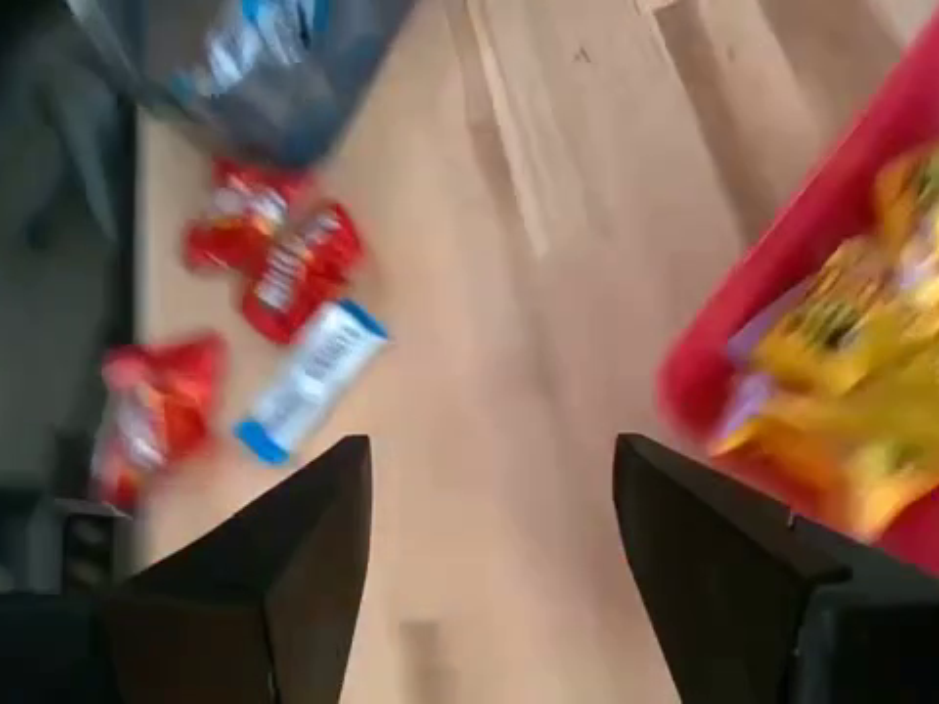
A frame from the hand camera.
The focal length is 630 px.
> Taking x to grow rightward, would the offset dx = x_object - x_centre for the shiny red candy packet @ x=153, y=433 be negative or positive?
negative
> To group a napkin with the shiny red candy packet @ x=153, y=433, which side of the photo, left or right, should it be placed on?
left
